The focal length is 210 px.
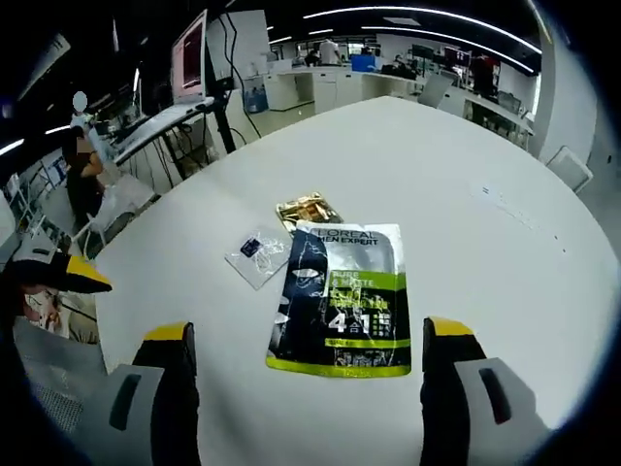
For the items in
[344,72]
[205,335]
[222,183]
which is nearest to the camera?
[205,335]

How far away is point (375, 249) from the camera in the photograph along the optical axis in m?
0.205

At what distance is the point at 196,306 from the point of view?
18.6 cm

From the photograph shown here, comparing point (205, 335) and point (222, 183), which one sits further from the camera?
point (222, 183)

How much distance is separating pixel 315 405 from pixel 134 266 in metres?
0.309

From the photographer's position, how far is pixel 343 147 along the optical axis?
38.0cm

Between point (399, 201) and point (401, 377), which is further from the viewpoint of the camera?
point (399, 201)

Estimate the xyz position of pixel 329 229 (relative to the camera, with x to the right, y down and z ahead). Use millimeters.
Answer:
(25, -5, 233)

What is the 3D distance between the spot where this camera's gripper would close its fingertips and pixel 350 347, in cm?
4.6

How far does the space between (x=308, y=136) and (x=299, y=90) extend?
3.463 metres

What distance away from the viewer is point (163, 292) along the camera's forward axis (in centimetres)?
19.9

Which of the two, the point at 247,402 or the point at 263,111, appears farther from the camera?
the point at 263,111

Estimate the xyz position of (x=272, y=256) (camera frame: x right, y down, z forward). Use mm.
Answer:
(-38, 25, 220)

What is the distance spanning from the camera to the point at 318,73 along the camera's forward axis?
2093mm

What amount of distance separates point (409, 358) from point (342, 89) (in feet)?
8.914

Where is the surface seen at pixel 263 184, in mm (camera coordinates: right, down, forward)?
(-71, -78, 317)

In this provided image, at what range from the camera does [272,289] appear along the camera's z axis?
0.634 ft

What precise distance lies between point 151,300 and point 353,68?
279.0cm

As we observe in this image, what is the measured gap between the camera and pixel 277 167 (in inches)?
13.76

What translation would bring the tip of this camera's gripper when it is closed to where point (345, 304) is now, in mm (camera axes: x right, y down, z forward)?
(22, 6, 42)

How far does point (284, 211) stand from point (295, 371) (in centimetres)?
18.9

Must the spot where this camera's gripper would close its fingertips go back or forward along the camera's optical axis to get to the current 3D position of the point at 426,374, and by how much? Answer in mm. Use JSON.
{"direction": "back", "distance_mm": 63}

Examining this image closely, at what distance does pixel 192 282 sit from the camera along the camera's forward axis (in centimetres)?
20.6

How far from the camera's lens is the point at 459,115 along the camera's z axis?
1334 millimetres

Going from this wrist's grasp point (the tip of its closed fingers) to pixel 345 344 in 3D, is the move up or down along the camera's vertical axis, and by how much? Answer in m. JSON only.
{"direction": "down", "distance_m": 0.034}

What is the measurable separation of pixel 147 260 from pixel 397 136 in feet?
1.796

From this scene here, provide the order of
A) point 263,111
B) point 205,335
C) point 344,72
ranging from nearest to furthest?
point 205,335
point 344,72
point 263,111
